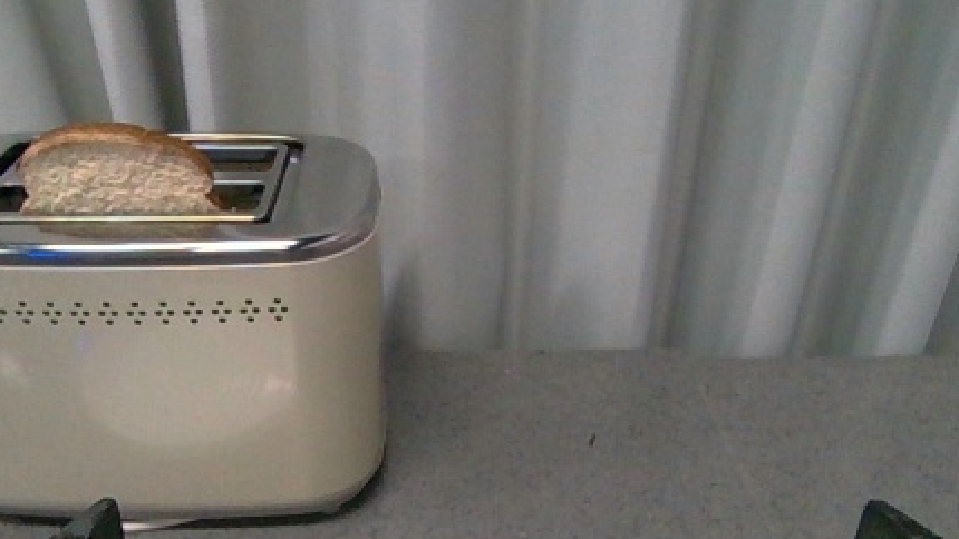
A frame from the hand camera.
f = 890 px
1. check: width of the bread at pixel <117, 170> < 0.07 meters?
Yes.
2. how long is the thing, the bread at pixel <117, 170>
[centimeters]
9.3 centimeters.
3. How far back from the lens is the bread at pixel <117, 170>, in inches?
16.6 inches.
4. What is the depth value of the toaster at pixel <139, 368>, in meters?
0.441 meters.
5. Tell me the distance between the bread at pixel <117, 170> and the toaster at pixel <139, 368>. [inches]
3.8 inches.
